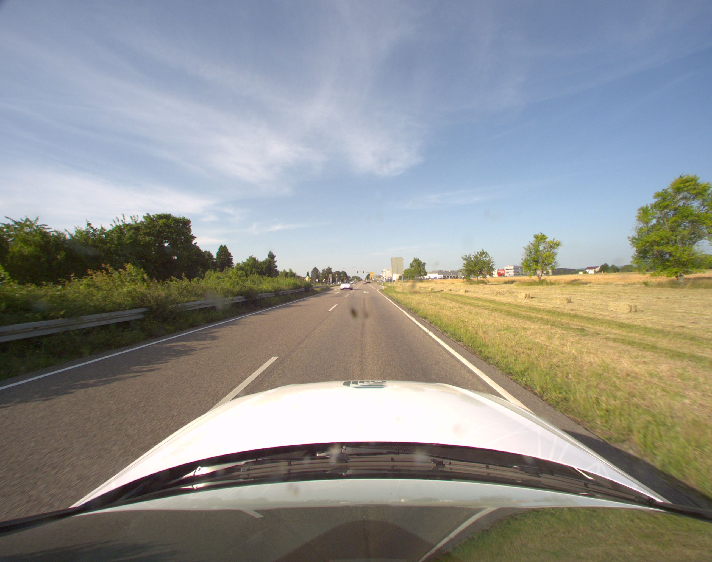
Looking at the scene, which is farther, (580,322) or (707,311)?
(707,311)

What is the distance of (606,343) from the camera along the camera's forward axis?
6937 mm

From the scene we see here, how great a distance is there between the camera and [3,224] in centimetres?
2327

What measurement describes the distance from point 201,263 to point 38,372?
37303mm

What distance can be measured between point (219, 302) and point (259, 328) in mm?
4783

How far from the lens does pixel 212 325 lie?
31.0 ft

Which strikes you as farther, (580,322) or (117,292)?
(580,322)

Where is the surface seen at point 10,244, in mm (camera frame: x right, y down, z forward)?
(-26143, -2580, 19848)

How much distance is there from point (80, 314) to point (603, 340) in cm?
1317

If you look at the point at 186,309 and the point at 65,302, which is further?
the point at 186,309

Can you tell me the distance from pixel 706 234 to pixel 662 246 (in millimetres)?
2527

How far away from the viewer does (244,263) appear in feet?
235

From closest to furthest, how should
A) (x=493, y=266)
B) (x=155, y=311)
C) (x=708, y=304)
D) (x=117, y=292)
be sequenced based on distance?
(x=117, y=292)
(x=155, y=311)
(x=708, y=304)
(x=493, y=266)

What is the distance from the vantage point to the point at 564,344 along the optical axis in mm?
6356

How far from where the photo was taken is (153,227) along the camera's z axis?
3270cm

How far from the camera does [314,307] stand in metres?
15.3

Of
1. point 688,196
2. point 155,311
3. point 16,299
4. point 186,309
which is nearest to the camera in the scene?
point 16,299

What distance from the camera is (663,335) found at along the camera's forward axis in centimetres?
787

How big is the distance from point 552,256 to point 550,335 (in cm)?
3215

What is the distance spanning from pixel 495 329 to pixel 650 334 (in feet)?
14.5

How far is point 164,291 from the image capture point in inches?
404

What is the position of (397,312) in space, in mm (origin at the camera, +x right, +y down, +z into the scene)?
(1680, 1520, 12259)

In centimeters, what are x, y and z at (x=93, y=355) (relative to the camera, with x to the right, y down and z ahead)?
(-586, 164, 583)
